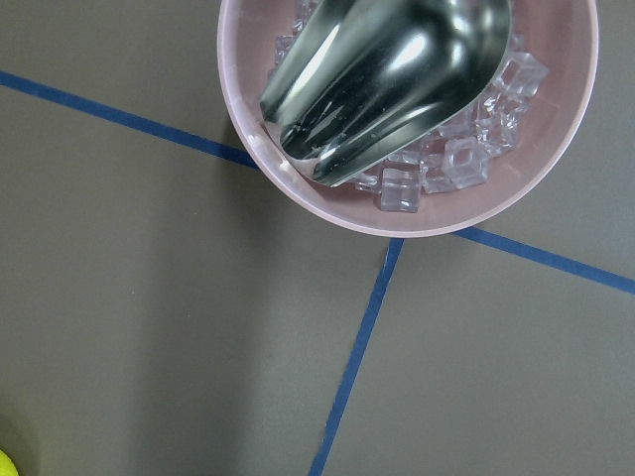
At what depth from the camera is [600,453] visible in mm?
363

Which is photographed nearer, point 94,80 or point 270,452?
point 94,80

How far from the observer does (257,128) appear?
264 millimetres

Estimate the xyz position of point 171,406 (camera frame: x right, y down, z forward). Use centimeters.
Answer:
(-11.7, 13.5, 36.3)

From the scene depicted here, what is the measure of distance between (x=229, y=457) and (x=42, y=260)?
0.700ft

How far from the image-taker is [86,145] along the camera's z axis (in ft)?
1.13

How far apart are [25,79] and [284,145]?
214 mm

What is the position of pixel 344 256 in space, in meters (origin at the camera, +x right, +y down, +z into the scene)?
(0.020, 0.015, 0.350)

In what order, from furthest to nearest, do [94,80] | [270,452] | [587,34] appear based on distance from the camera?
[270,452], [94,80], [587,34]

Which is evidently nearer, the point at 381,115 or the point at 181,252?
the point at 381,115

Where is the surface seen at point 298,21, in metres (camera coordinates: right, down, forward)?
(-0.013, -0.139, 0.297)

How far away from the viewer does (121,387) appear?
362 millimetres

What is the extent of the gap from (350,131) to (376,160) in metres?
0.02

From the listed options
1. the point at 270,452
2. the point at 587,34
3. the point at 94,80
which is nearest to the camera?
the point at 587,34

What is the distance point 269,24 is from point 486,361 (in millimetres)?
290

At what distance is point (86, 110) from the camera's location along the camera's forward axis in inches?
13.41

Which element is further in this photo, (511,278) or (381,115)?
(511,278)

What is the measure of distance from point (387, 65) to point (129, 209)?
0.22m

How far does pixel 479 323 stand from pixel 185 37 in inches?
12.12

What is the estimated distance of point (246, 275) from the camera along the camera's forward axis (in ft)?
1.16

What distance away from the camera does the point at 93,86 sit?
33.9 cm

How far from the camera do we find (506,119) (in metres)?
0.29

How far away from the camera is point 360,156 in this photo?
0.899ft
